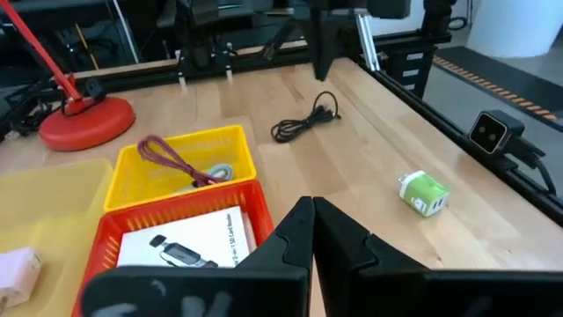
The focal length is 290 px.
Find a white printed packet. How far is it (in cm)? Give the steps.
Position in the image: (189, 246)
Edges: (117, 263), (245, 234)
Span in the image = sqrt((245 - 117)^2 + (263 - 234)^2) = 131 px
Real span ≈ 11.5 cm
Depth = focal length * real span / span in the image = 290 * 11.5 / 131 = 25.5 cm
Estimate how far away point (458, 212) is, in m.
0.31
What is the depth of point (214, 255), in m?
0.25
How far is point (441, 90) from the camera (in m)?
2.30
